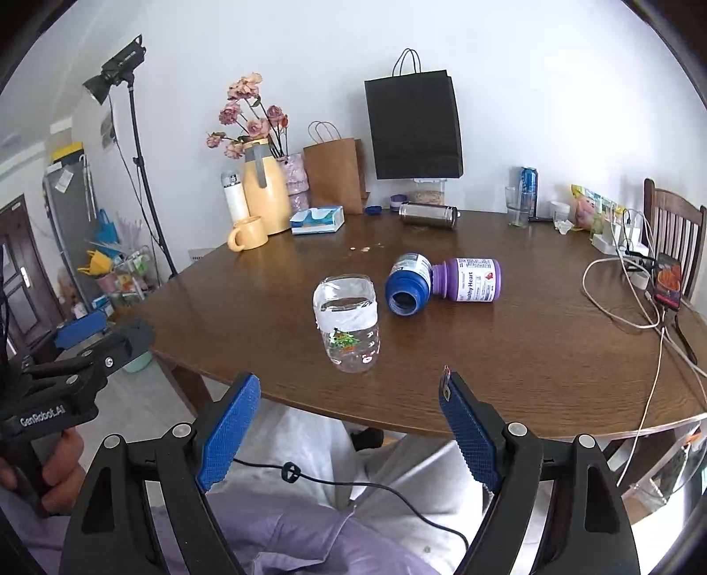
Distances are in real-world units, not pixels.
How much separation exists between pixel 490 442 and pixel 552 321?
353 millimetres

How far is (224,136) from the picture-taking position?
0.808 metres

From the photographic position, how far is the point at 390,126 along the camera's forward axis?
2.123 feet

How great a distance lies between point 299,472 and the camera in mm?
301

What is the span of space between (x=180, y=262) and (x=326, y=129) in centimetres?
129.7

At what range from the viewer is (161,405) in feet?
3.848

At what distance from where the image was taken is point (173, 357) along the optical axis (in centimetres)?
35.5

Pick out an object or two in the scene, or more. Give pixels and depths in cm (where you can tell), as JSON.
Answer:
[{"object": "metal flask", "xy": [429, 215], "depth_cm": 64.9}, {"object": "yellow jug", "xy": [261, 195], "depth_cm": 73.5}, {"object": "yellow mug", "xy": [248, 235], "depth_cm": 69.8}, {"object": "tissue box", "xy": [318, 219], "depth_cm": 69.7}, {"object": "clear cup", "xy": [349, 327]}]

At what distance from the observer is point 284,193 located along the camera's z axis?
0.783 m

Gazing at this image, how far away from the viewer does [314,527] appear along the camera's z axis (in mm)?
184

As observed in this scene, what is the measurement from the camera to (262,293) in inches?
19.10

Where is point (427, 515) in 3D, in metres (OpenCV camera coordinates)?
(0.094, 0.260, 0.243)

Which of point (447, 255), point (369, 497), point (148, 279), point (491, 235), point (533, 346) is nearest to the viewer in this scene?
point (533, 346)

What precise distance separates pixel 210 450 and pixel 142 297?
2.128 m

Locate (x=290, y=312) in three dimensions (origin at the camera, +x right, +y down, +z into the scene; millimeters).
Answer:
(-94, 18, 422)

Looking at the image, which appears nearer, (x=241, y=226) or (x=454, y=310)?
(x=454, y=310)

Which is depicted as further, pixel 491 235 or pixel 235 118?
pixel 235 118

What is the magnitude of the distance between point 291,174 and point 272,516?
929 mm
